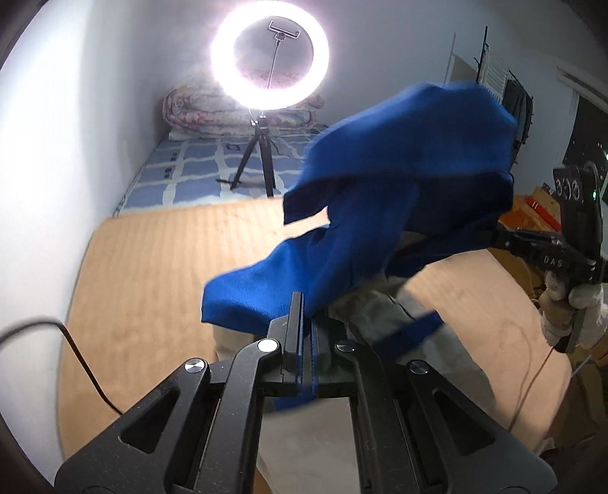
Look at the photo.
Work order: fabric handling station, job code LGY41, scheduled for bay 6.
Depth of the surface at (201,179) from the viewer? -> Maybe 587 millimetres.
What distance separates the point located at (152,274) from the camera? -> The depth is 305 millimetres.
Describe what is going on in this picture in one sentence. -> A blue cloth is held up, blurred as if moving, above a tan table with beige fabric on it, while a gloved hand holds a black device at the right.
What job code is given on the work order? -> LGY41
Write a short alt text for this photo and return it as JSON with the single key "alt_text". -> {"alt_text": "Black gripper jaws over a tan table with blue and beige fabric, in a room with a bed"}
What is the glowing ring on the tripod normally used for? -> Lighting for photos or videos
